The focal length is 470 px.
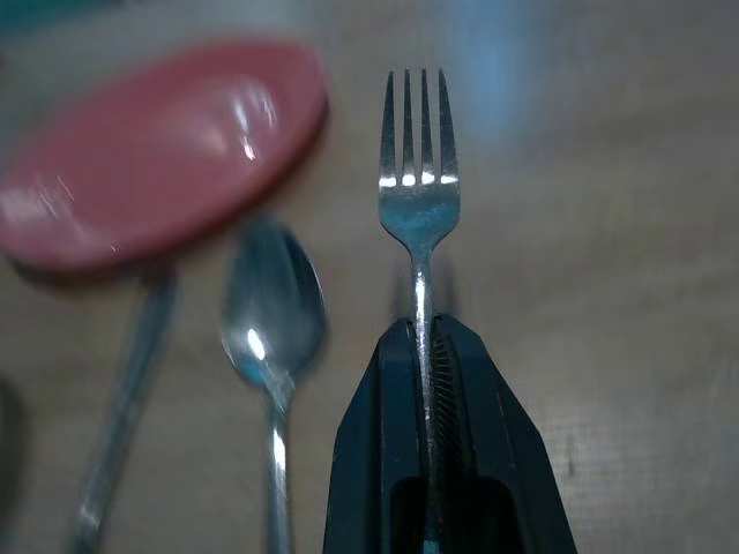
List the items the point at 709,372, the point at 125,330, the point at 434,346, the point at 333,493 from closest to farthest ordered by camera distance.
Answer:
the point at 333,493, the point at 434,346, the point at 709,372, the point at 125,330

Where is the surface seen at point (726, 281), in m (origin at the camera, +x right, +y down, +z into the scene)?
(0.114, 0.003, 0.148)

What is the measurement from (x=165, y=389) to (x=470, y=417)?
139 mm

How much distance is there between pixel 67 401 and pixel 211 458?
0.244ft

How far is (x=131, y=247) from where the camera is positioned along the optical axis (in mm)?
208

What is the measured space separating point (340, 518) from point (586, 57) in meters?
0.237

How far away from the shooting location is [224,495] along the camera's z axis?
0.472 ft

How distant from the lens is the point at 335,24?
1.026 feet

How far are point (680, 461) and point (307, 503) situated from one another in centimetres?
10.3

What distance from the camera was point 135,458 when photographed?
0.160m

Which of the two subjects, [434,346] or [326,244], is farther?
[326,244]

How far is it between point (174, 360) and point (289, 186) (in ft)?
0.322

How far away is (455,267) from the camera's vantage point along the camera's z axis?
0.178 m

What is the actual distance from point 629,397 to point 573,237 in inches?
2.43

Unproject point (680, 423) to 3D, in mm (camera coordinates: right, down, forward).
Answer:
(86, 42, 128)

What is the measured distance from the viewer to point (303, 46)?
27.6 centimetres

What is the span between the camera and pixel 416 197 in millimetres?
128

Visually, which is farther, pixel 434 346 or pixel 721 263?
pixel 721 263

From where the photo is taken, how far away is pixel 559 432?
0.134 m

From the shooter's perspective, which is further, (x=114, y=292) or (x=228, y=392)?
(x=114, y=292)

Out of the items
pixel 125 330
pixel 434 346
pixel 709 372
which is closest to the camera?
pixel 434 346

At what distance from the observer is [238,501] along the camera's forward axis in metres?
0.141

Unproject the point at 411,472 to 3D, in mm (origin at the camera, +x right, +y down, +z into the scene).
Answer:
(6, 28, 65)
